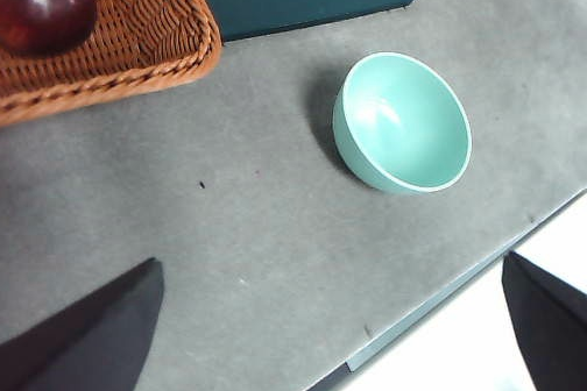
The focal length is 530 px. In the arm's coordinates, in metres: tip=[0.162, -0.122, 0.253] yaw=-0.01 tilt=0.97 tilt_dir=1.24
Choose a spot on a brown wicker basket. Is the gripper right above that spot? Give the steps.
Brown wicker basket: at (154, 42)
Spot straight below the gripper: (165, 385)
Gap right in the picture ~ -0.048 m
Gap up in the picture ~ 0.214 m
Picture right, in the arm's axes = (cos(yaw), sin(yaw)) = (cos(-0.01), sin(-0.01)) = (1.000, -0.010)
Picture up, in the arm's axes = (-sin(yaw), cos(yaw)) = (0.010, 1.000)
Move = gap right * picture right + gap up * picture up = -0.048 * (1.000, -0.010) + 0.214 * (0.010, 1.000) = (-0.046, 0.214) m
Goal = tip + move = (0.162, -0.122) + (-0.046, 0.214) = (0.116, 0.092) m
Length of the move = sqrt((-0.046)**2 + 0.214**2) = 0.219 m
Lined up (within 0.02 m)? 0.219 >= 0.02, so no
